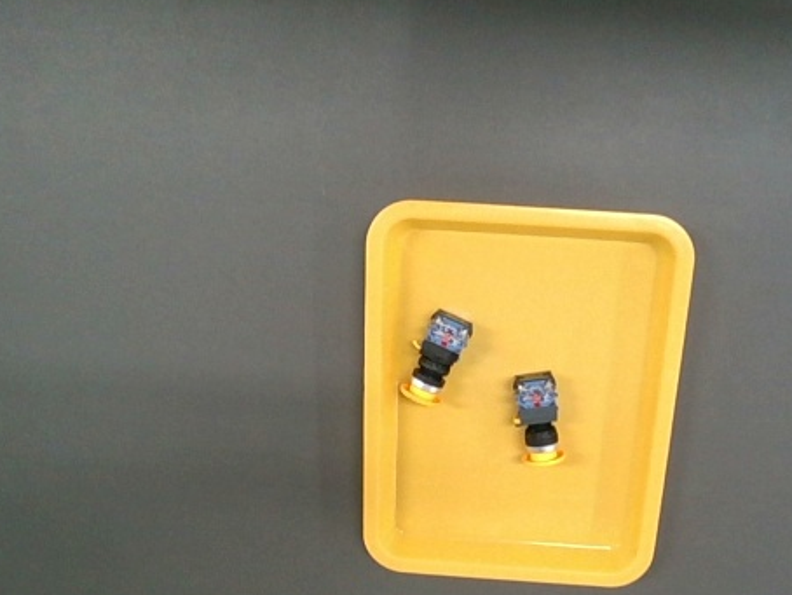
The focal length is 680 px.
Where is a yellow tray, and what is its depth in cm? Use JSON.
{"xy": [576, 295], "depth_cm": 58.0}
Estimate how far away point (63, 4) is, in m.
0.541
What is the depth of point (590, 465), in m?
0.621
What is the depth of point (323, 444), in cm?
63.1
